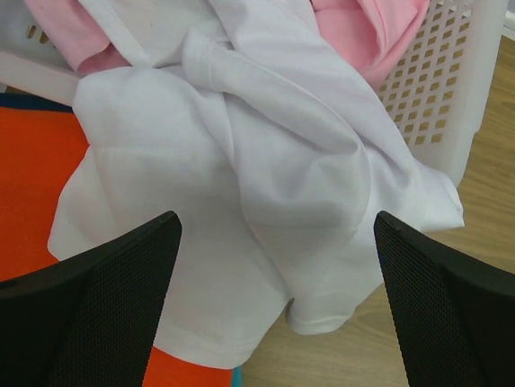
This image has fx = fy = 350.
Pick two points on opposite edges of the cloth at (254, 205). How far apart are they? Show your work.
True size ≈ 19.3 cm
Edges: (104, 72), (361, 300)
Apparent size = √((361 − 104)² + (300 − 72)²) = 344 px
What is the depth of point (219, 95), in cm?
16.8
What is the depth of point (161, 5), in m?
0.24
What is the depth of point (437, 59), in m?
0.25
